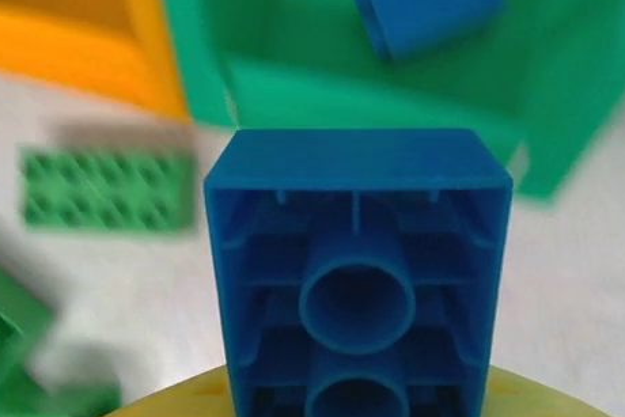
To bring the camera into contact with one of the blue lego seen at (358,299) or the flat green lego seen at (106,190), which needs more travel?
the flat green lego
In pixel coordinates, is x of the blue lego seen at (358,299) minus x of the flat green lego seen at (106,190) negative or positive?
positive
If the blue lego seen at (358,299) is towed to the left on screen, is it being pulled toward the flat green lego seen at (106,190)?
yes
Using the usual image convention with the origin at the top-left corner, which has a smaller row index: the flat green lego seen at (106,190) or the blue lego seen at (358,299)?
the flat green lego
